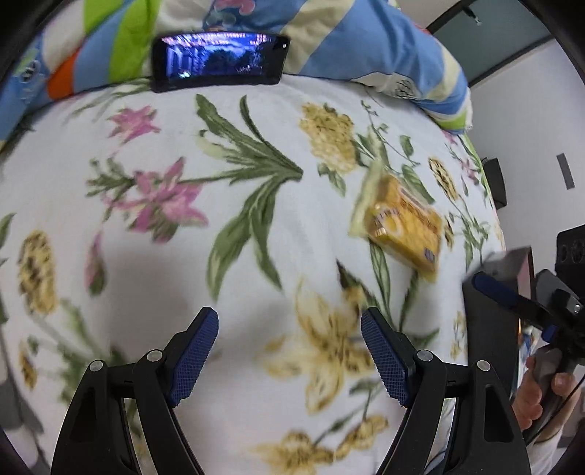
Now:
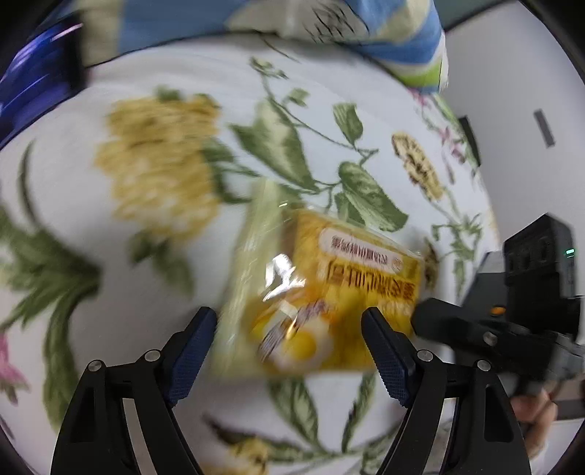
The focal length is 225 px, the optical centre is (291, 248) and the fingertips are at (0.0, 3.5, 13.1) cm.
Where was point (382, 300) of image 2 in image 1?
[422, 225]
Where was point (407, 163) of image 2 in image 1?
[436, 175]
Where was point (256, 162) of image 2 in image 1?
[370, 153]
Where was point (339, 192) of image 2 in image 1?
[402, 177]
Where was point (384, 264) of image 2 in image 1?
[423, 210]
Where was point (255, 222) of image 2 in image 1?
[371, 175]
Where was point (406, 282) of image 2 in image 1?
[433, 224]
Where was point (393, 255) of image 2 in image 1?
[427, 210]
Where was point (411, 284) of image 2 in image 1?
[436, 226]
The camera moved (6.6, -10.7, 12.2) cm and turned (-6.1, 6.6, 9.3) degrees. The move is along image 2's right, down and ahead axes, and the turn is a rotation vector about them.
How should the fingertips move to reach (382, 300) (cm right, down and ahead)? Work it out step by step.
Match in image 1: (422, 225)
Lens distortion: too large to triangulate
Estimated depth ~ 13.2 cm
Right of the camera ~ 5.8 cm
Down from the camera ~ 3.3 cm
Offset = (right, down, depth) - fingertips = (5.8, 3.3, 13.2) - (0.0, 3.5, 13.1) = (5.8, -0.2, 0.1) cm
Between the fingers? no
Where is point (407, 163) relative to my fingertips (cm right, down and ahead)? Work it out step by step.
Match in image 1: (436, 175)
Lens distortion: too large to triangulate
Estimated depth ~ 18.9 cm
Right of the camera ~ 11.5 cm
Down from the camera ~ -8.4 cm
Offset = (right, down, depth) - fingertips = (11.5, -8.4, 18.9) - (0.0, 3.5, 13.1) = (11.5, -11.9, 5.8) cm
Between the fingers? no
